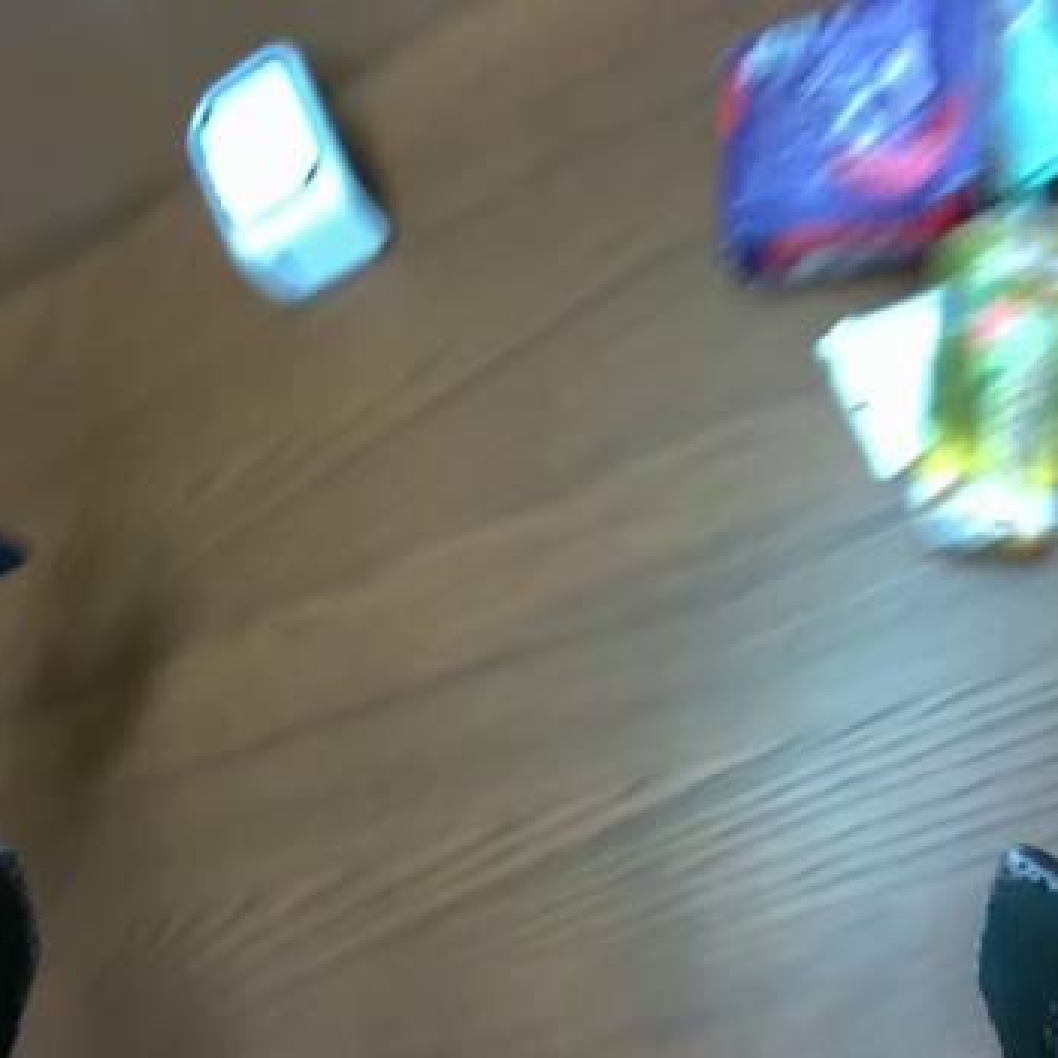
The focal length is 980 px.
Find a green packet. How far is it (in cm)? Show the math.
Position in the image: (989, 482)
Opposite edges: (985, 550), (1024, 208)
Size in pixels = √((1024 − 985)² + (550 − 208)²) = 344 px
True size ≈ 14.4 cm
Depth = focal length × true size / size in pixels = 980 × 14.4 / 344 = 41.0 cm
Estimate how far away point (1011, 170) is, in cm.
45.7
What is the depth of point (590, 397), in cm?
56.5
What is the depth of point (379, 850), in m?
0.566
